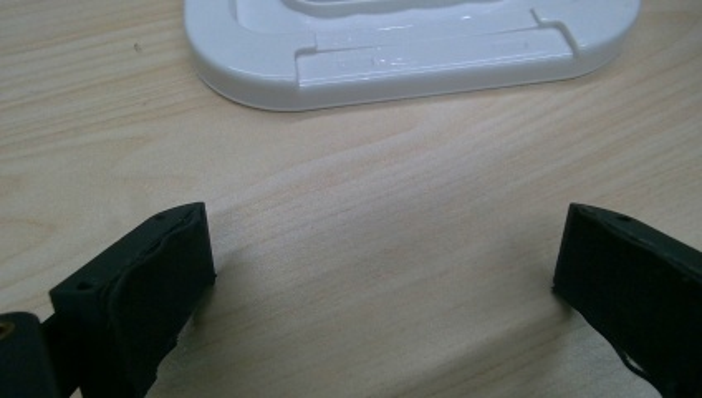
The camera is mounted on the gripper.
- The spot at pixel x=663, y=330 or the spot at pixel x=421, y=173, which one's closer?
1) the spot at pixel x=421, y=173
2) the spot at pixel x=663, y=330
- 2)
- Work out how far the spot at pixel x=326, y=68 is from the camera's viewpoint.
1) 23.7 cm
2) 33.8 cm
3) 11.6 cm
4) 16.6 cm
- 3)
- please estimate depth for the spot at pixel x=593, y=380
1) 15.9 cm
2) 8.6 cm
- 2)
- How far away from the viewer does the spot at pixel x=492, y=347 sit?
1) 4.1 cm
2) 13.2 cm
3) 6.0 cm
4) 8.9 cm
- 4)
